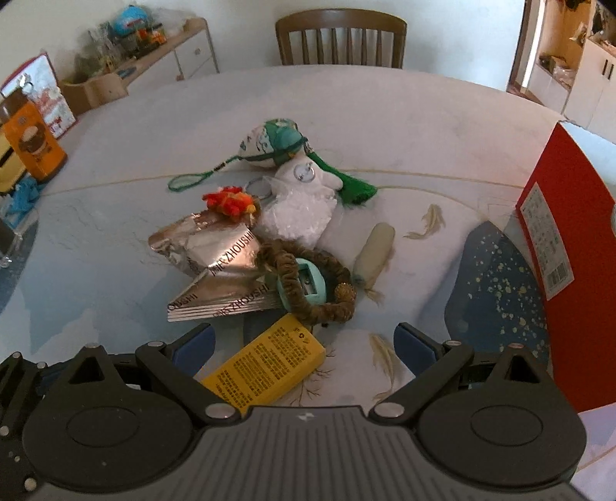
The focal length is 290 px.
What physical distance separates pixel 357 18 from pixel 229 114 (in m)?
0.750

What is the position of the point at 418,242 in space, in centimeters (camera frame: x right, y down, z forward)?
(8.9, -1.2, 21.8)

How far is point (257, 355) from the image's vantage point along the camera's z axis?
0.492ft

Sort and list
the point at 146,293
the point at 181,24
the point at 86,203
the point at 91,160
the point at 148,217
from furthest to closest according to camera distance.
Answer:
the point at 181,24 → the point at 91,160 → the point at 86,203 → the point at 148,217 → the point at 146,293

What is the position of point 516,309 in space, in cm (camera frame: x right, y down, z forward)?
(16.3, 4.0, 17.7)

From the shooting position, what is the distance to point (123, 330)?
0.196 m

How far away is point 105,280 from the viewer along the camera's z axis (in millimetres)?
223

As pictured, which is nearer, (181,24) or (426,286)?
(426,286)

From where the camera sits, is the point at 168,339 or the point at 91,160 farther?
the point at 91,160

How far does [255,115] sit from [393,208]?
0.747 feet

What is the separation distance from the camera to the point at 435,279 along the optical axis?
199mm

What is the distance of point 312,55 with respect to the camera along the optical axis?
2.810 feet

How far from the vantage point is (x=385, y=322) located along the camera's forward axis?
0.611 feet

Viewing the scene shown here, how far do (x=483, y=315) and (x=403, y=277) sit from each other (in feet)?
0.226

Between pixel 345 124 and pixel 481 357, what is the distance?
30.2cm

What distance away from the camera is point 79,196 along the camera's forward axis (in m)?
0.303

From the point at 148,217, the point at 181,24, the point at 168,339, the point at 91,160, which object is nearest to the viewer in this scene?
the point at 168,339

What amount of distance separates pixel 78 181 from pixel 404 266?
45.3 centimetres

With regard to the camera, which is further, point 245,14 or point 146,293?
point 245,14

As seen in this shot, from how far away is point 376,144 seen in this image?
0.289m

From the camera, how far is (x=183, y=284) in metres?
0.214

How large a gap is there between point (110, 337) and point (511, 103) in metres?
0.637

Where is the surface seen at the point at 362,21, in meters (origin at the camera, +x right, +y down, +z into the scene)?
(0.190, -0.790, 0.709)
